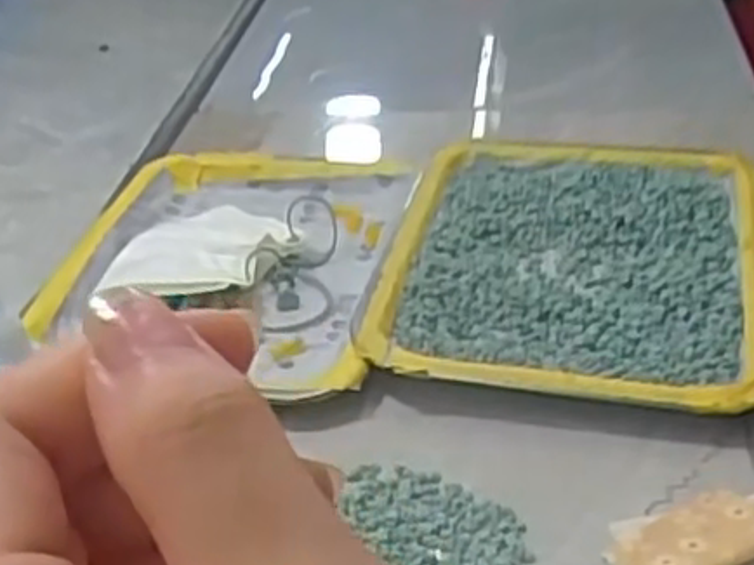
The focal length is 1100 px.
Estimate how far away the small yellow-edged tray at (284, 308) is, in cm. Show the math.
Edges: (23, 328), (416, 174)
True size ≈ 23.4 cm
Apparent size = √((416 − 23)² + (328 − 174)²) = 422 px
Distance from the camera = focal length × true size / apparent size = 1100 × 23.4 / 422 = 61.0 cm
